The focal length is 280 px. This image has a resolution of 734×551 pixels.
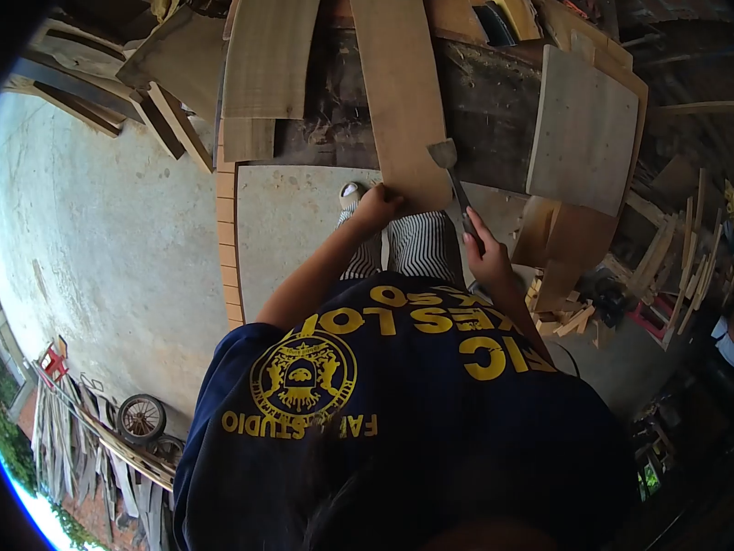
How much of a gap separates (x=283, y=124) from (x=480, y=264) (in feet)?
1.399

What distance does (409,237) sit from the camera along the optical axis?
75.9 centimetres

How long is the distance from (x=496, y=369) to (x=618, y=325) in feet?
7.597

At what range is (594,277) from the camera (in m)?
1.239

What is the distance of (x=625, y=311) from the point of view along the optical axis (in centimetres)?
144.3

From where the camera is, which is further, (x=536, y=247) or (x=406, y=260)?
(x=406, y=260)

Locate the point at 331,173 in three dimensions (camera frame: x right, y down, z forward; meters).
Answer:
(-0.163, -0.450, 1.193)

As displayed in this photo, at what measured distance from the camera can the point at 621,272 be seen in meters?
1.045

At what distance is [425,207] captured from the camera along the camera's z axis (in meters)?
0.518

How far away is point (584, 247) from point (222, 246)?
0.817 meters

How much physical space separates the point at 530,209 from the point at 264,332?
540 mm

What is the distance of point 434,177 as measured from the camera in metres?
0.475

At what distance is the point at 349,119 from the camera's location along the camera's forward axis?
447 millimetres

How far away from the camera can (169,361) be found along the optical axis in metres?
1.729

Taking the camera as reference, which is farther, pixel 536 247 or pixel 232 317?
pixel 232 317

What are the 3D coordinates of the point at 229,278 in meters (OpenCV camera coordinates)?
(-0.311, 0.007, 0.583)

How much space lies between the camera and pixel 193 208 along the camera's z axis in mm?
1261

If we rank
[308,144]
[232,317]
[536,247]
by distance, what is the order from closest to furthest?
[308,144] < [536,247] < [232,317]

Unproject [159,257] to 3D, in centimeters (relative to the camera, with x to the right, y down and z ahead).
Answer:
(-129.2, -11.3, 139.6)

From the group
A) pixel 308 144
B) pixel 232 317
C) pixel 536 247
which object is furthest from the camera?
pixel 232 317

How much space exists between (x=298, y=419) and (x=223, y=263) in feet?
1.621

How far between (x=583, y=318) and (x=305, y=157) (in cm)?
195.8
